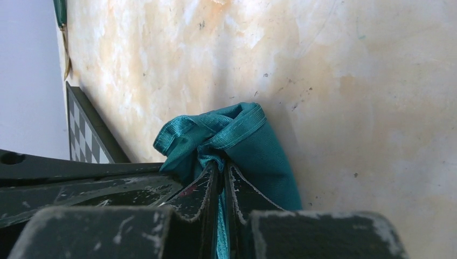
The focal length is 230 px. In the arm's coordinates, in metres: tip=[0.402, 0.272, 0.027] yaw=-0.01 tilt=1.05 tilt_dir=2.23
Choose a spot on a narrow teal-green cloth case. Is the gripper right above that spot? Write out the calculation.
Narrow teal-green cloth case: pixel (230, 130)
Spot straight below the gripper: (222, 163)
Gap right in the image ~ 0.026 m
Gap up in the image ~ 0.024 m
Image right, in the arm's axes = (cos(yaw), sin(yaw)) = (cos(-0.01), sin(-0.01)) = (1.000, -0.010)
Image up, in the arm's axes = (-sin(yaw), cos(yaw)) = (0.010, 1.000)
Move = gap right * image right + gap up * image up = 0.026 * (1.000, -0.010) + 0.024 * (0.010, 1.000) = (0.026, 0.024) m
Goal = tip + move = (0.402, 0.272) + (0.026, 0.024) = (0.428, 0.296) m
Length of the move = sqrt(0.026**2 + 0.024**2) = 0.035 m
Lined up (within 0.02 m)? 0.035 >= 0.02, so no
